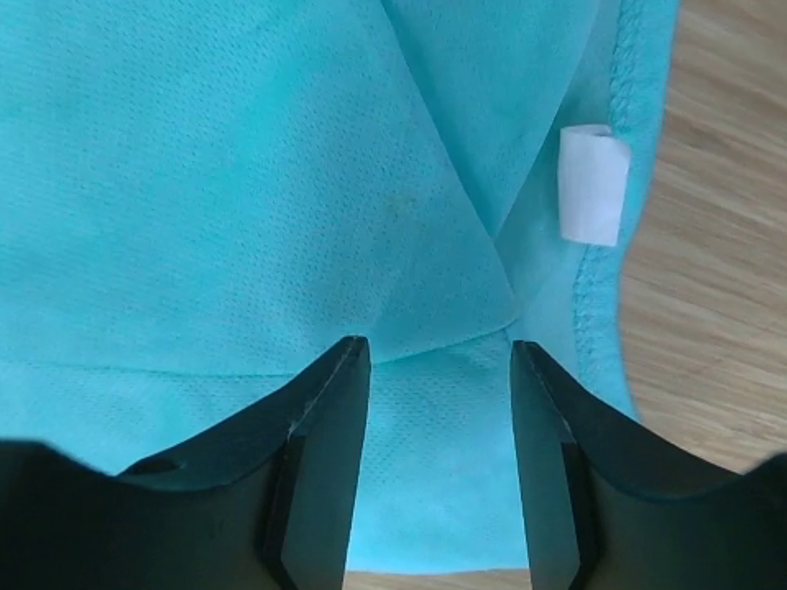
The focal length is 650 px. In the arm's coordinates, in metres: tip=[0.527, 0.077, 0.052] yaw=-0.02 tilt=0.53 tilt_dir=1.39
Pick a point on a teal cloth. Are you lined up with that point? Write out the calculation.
Teal cloth: pixel (242, 120)
Where the gripper would land: (430, 320)
Error right in the picture ≈ -0.043 m
Error up in the picture ≈ 0.050 m
Picture right, in the arm's axes = (cos(yaw), sin(yaw)) = (cos(-0.02), sin(-0.02)) = (1.000, -0.020)
Picture up, in the arm's axes = (-sin(yaw), cos(yaw)) = (0.020, 1.000)
Move = error right · picture right + error up · picture up = -0.043 · (1.000, -0.020) + 0.050 · (0.020, 1.000) = (-0.042, 0.051) m
Goal = tip + move = (0.527, 0.077) + (-0.042, 0.051) = (0.485, 0.128) m
Length of the move = √((-0.042)² + 0.051²) = 0.066 m
Lined up (within 0.02 m)? 0.066 ≥ 0.02, so no
